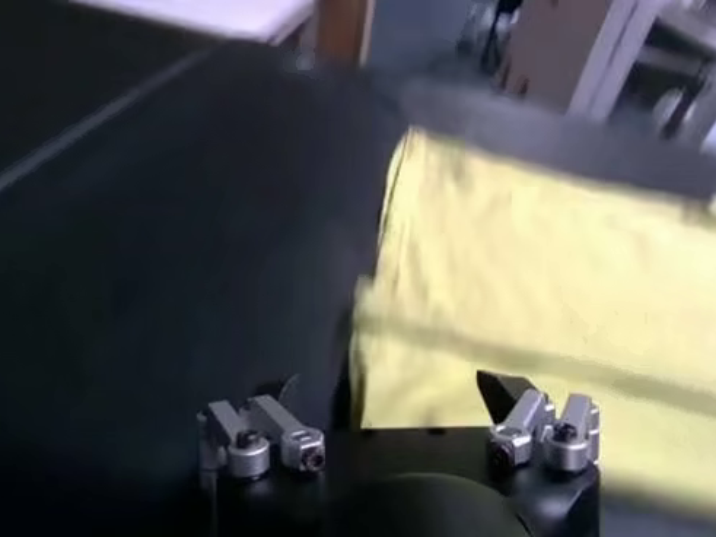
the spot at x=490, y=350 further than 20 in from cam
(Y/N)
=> N
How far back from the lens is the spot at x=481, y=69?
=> 134.6 in
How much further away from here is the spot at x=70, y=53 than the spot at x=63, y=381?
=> 10.9 in
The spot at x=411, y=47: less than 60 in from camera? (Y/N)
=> N
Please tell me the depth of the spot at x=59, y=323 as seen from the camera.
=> 9.9 in
